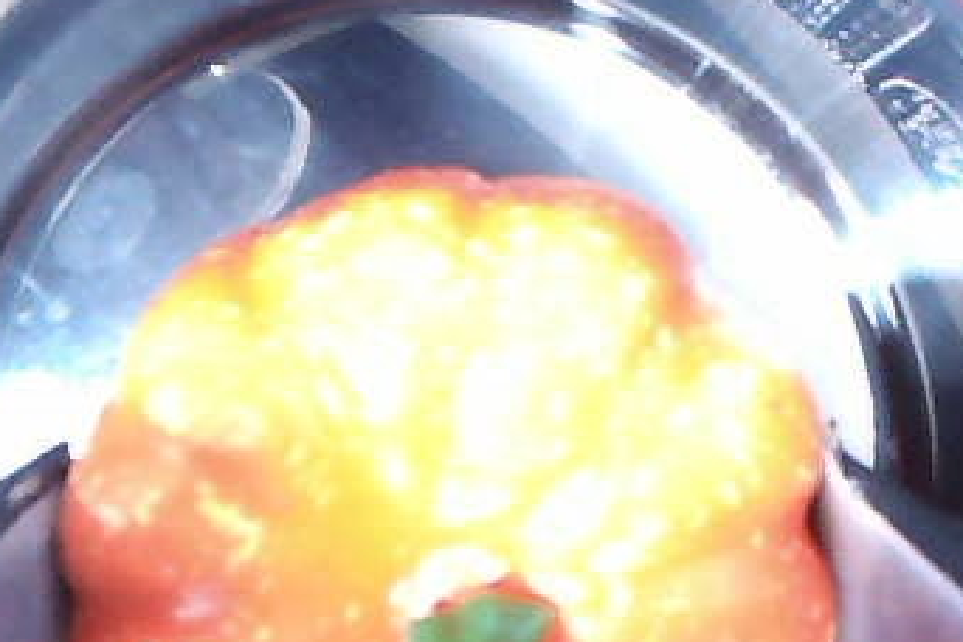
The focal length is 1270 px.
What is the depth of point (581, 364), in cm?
11.3
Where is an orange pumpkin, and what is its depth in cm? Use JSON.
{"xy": [449, 491], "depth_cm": 11.3}
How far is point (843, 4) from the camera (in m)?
0.168
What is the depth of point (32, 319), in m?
0.184
